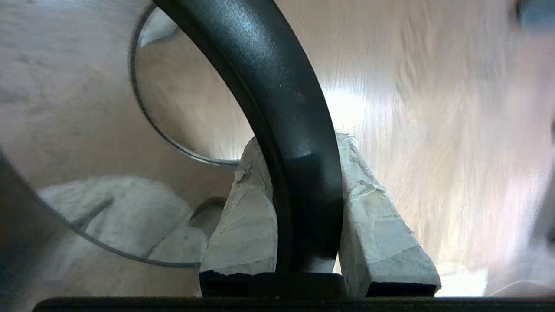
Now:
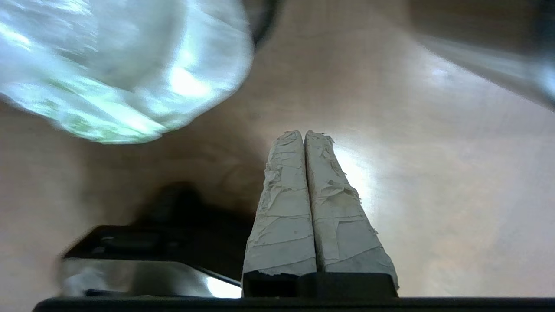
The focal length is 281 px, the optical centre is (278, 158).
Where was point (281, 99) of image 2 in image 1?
[195, 76]
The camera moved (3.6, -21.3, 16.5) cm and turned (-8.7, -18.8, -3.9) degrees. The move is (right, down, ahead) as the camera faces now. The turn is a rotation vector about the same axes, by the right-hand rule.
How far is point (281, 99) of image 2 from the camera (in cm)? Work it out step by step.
Same point in image 1: (195, 76)
Lens distortion: small
Corrected for the turn = (195, 76) rotated by (8.7, 18.8, 3.9) degrees = (295, 29)
Shift in y = 29 − 99 = -70 px
Pixels from centre = 29 − 158 = -129 px
Depth = (focal length × move down − pixels from centre × move ahead) / shift = (281 × (-21.3) − (-129) × 16.5) / (-70) = (-5985.3 − (-2128.5)) / (-70) = -3856.8 / (-70) = 55.1 cm
